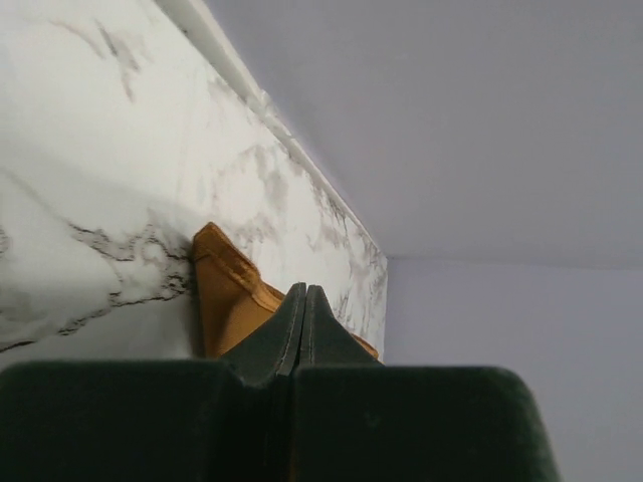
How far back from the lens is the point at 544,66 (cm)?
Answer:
17.1
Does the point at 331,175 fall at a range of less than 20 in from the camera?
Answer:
yes
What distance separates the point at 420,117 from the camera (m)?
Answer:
0.223
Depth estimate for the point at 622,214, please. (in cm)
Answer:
36.0
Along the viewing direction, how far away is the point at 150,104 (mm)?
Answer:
117
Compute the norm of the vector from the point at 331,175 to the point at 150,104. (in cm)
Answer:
20.5
